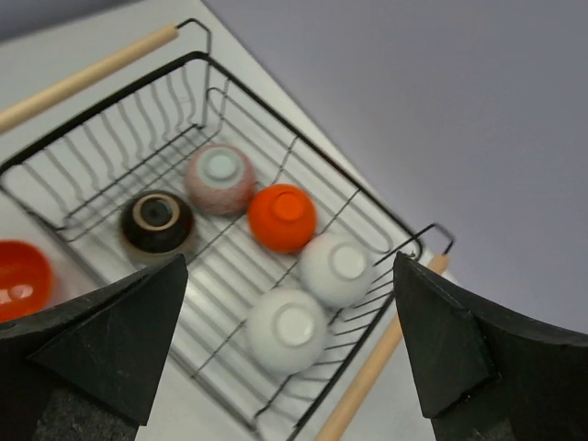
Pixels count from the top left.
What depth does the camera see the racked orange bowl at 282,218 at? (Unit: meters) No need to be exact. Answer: It's roughly 0.52 meters from the lens.
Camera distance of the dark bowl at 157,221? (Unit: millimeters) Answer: Somewhere near 471 millimeters.
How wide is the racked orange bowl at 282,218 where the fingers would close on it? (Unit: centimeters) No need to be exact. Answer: 11 centimeters or so.
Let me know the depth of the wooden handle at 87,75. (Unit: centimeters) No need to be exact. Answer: I'd estimate 40 centimeters.
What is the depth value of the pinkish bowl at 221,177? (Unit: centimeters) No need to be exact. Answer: 53 centimeters.
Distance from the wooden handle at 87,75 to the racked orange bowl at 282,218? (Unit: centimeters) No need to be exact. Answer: roughly 29 centimeters
